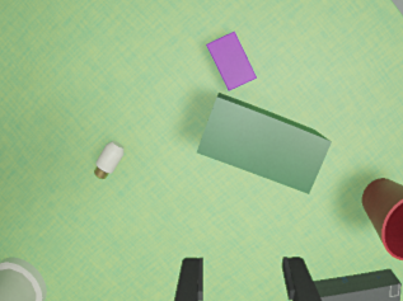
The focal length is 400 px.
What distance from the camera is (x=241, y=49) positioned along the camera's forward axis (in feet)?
1.397

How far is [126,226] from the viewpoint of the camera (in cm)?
50.3

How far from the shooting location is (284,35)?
44.4cm

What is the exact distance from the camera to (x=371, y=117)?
45.6 centimetres

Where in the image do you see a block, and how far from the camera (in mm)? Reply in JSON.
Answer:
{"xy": [264, 144], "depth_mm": 390}

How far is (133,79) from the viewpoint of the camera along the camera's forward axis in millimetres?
465

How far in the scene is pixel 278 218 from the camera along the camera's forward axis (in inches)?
19.23

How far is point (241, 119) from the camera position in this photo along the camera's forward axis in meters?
0.386

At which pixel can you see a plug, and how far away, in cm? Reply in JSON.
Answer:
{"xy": [108, 159], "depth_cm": 46.1}

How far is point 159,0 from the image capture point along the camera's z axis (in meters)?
0.445
